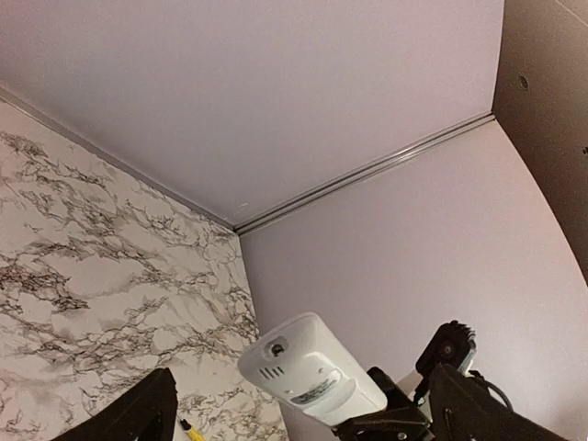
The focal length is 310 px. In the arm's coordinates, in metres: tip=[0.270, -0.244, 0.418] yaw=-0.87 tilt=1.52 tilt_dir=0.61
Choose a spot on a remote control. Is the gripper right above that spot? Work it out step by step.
Remote control: pixel (312, 372)
Going straight down, the gripper lands: left of the image
Error right in the image ≈ 0.029 m
Error up in the image ≈ 0.027 m
Image right, in the arm's axes = (cos(yaw), sin(yaw)) = (cos(-0.87), sin(-0.87)) = (0.645, -0.764)
Image up, in the arm's axes = (-sin(yaw), cos(yaw)) = (0.764, 0.645)
Move = error right × image right + error up × image up = 0.029 × (0.645, -0.764) + 0.027 × (0.764, 0.645) = (0.039, -0.005) m
Goal = tip + move = (0.270, -0.244) + (0.039, -0.005) = (0.309, -0.249) m
Length of the move = √(0.039² + (-0.005)²) = 0.039 m
Lined up (within 0.02 m)? 0.039 ≥ 0.02, so no
